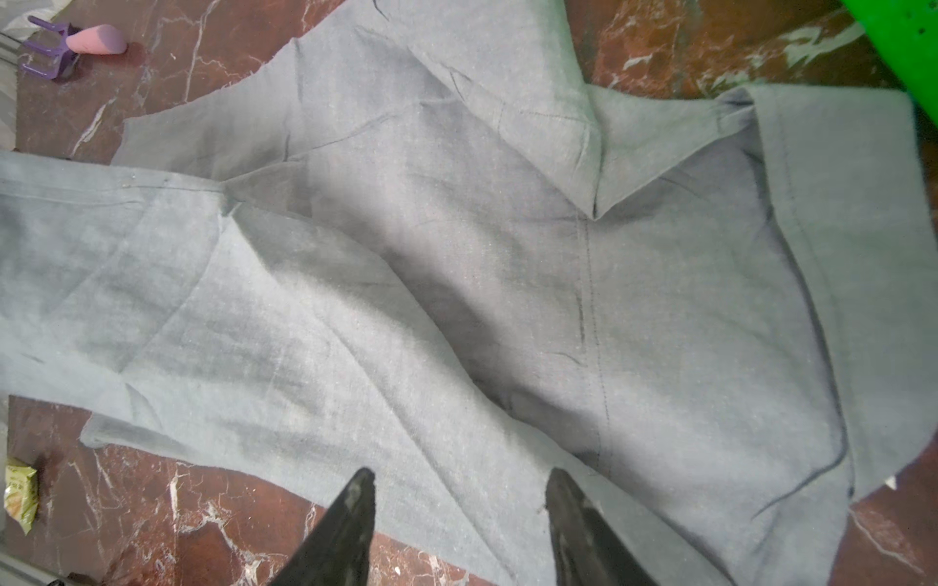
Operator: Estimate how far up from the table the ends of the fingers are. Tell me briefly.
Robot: To bring its tips level with the table, the hand must descend 4.7 inches.
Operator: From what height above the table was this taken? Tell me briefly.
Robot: The camera is 8.2 inches above the table.
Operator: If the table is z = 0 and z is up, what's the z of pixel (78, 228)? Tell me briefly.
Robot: Measured up from the table, pixel (78, 228) is at 4.2 inches.
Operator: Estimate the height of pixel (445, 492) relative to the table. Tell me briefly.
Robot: Relative to the table, the height of pixel (445, 492) is 2.2 inches.
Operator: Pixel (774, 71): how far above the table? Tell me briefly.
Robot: Relative to the table, the height of pixel (774, 71) is 0.0 inches.
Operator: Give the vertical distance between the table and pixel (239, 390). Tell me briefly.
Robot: Relative to the table, the height of pixel (239, 390) is 3.3 inches.
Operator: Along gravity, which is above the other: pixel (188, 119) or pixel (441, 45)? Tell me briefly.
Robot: Of pixel (188, 119) and pixel (441, 45), pixel (441, 45) is higher.
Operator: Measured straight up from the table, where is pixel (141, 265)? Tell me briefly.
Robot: Pixel (141, 265) is 3.8 inches above the table.
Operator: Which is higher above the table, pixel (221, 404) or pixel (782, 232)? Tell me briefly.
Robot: The one that's higher is pixel (221, 404).
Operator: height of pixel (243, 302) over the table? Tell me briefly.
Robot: Pixel (243, 302) is 3.2 inches above the table.
